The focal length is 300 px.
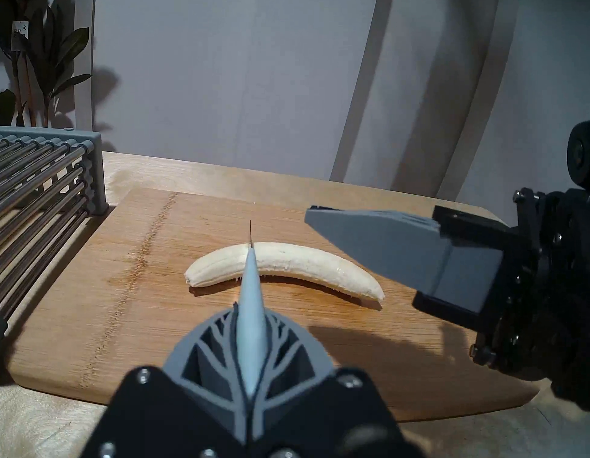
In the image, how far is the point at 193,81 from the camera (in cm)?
139.1

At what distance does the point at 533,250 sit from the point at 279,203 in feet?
1.133

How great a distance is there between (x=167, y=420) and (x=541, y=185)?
7.954ft

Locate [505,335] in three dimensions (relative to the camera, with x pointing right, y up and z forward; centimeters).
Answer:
(8.5, -4.2, 11.3)

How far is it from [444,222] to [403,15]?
1.770 m

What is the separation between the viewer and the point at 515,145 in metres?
1.642

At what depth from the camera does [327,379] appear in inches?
3.05

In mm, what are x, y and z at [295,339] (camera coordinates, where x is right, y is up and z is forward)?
(1, -36, 96)

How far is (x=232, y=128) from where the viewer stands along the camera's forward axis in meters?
1.535

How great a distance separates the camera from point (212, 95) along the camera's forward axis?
56.70 inches

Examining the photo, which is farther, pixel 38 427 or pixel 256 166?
pixel 256 166

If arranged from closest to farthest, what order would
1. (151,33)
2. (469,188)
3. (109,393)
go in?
(109,393) → (151,33) → (469,188)

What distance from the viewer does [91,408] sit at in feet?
0.439

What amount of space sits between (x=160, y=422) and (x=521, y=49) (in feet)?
6.806

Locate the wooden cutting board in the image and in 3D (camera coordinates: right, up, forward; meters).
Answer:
[166, 334], at (-0.079, -0.066, 0.173)

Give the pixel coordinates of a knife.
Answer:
(250, 291)

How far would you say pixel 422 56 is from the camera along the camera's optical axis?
5.020 feet

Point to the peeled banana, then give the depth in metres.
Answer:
(292,267), 0.239 metres

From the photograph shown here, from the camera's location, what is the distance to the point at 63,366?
0.133m

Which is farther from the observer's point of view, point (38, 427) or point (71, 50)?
point (71, 50)
